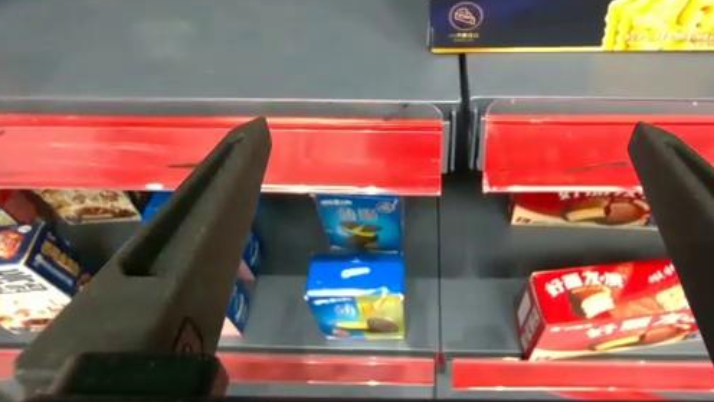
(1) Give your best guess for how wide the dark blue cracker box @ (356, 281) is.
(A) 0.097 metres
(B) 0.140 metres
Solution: (A)
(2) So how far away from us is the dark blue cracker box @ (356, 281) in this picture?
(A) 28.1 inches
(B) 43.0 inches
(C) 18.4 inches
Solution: (C)
